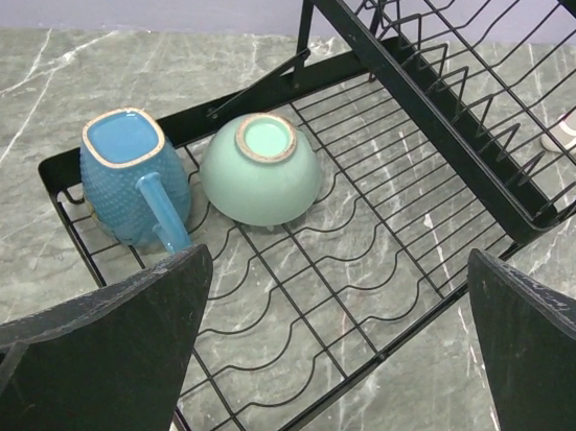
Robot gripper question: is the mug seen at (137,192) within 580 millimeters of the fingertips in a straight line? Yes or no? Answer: yes
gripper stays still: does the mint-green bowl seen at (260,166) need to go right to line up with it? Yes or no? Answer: yes
